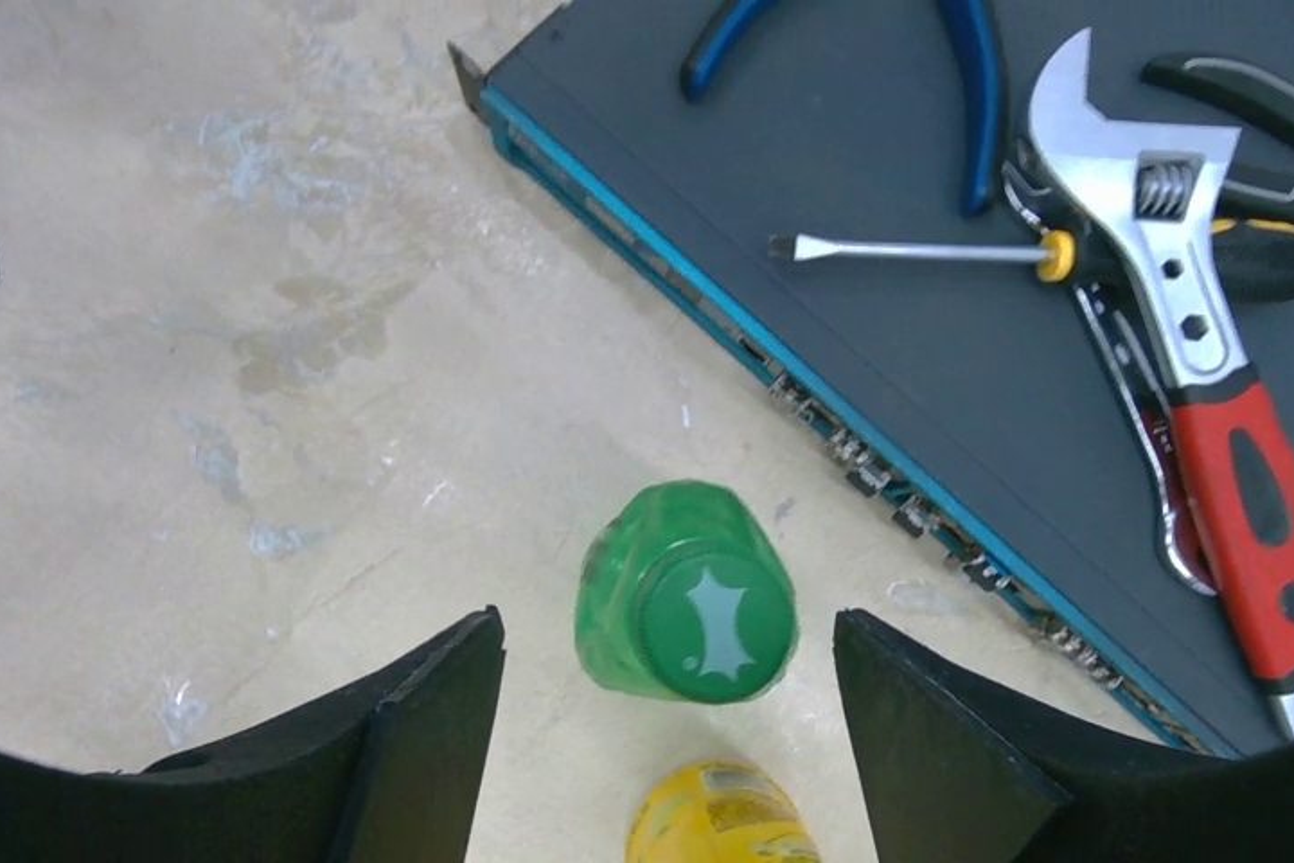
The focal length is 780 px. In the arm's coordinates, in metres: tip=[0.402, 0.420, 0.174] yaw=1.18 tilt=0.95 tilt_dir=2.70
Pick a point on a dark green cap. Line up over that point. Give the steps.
Dark green cap: at (716, 621)
Going straight down, the gripper lands at: (668, 632)
Offset right in the image ≈ 0.009 m
Offset up in the image ≈ 0.003 m
Image right, in the arm's axes = (cos(yaw), sin(yaw)) = (cos(1.18), sin(1.18)) = (0.381, 0.925)
Image up, in the arm's axes = (-sin(yaw), cos(yaw)) = (-0.925, 0.381)
Move = offset right × image right + offset up × image up = 0.009 × (0.381, 0.925) + 0.003 × (-0.925, 0.381) = (0.001, 0.009) m
Goal = tip + move = (0.402, 0.420) + (0.001, 0.009) = (0.403, 0.429) m
Length of the move = √(0.001² + 0.009²) = 0.009 m
Lined up already (within 0.02 m)? 0.009 < 0.02, so yes
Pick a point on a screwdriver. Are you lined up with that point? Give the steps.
Screwdriver: at (1278, 259)
Going straight down, the gripper lands at: (668, 632)
Offset right in the image ≈ 0.216 m
Offset up in the image ≈ 0.119 m
Image right, in the arm's axes = (cos(yaw), sin(yaw)) = (cos(1.18), sin(1.18)) = (0.381, 0.925)
Image up, in the arm's axes = (-sin(yaw), cos(yaw)) = (-0.925, 0.381)
Move = offset right × image right + offset up × image up = 0.216 × (0.381, 0.925) + 0.119 × (-0.925, 0.381) = (-0.028, 0.245) m
Goal = tip + move = (0.402, 0.420) + (-0.028, 0.245) = (0.374, 0.665) m
Length of the move = √((-0.028)² + 0.245²) = 0.247 m
Lined up (within 0.02 m)? 0.247 ≥ 0.02, so no
